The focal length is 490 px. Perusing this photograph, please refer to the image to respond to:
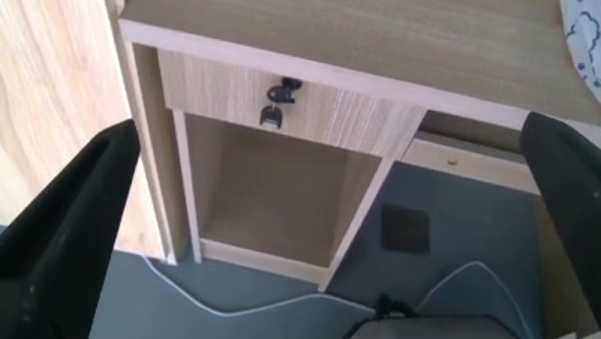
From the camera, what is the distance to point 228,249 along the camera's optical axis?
108.3 cm

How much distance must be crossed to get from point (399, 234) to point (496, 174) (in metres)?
0.65

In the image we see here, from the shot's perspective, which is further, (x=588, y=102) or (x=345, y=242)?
(x=345, y=242)

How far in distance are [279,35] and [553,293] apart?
0.95 meters

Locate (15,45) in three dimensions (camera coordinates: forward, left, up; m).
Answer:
(0.536, 0.323, 0.140)

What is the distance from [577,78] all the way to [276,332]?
0.83 meters

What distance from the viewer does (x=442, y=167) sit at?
597mm

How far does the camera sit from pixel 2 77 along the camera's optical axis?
0.58 meters

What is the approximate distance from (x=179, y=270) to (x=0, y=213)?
15.92 inches

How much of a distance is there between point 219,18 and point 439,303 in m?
0.88

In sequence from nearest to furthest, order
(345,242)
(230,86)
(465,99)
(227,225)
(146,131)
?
(465,99) < (230,86) < (146,131) < (345,242) < (227,225)

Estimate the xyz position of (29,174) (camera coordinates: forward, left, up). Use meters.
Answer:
(0.800, 0.454, -0.009)

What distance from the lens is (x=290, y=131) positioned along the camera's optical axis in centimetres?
59.3

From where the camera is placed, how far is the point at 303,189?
1.14 m

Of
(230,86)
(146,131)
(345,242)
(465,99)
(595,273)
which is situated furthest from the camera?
(345,242)

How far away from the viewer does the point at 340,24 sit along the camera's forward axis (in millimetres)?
498

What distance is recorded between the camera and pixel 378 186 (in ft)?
2.34

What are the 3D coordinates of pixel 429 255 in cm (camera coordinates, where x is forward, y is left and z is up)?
(119.0, -30.6, -20.6)

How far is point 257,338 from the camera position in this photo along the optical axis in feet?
3.61

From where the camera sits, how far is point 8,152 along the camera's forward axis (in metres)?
0.74

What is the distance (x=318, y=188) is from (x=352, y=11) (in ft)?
2.20

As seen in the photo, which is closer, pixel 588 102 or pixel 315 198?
pixel 588 102
